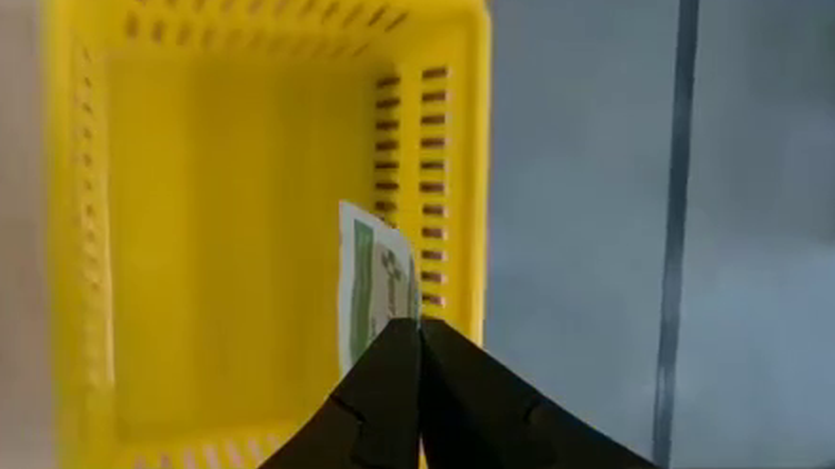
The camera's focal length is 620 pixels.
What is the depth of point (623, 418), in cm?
153.8
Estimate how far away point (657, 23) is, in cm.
148.1
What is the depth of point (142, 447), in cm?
19.3
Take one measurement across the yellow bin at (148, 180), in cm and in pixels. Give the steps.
True size ≈ 11.1 cm
Edges: (50, 199), (485, 199)
Apparent size = 485 − 50 = 435 px
